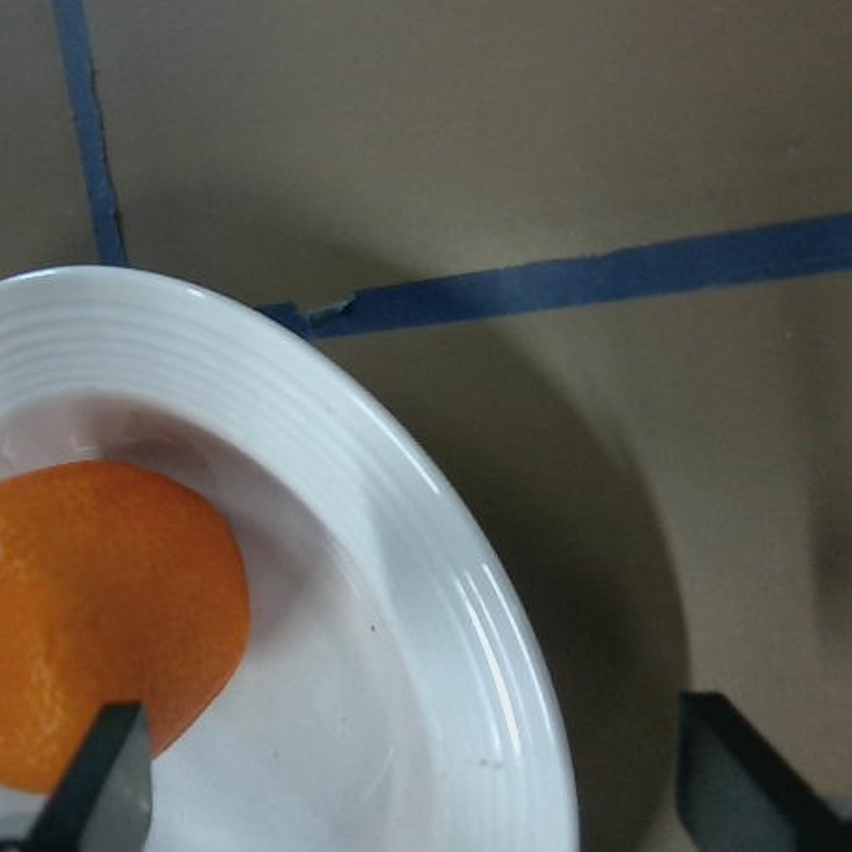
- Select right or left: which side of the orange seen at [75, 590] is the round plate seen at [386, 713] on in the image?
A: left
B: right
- B: right
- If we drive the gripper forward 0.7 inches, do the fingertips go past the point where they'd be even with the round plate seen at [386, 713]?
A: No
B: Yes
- A: No
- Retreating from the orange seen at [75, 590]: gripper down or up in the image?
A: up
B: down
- B: down
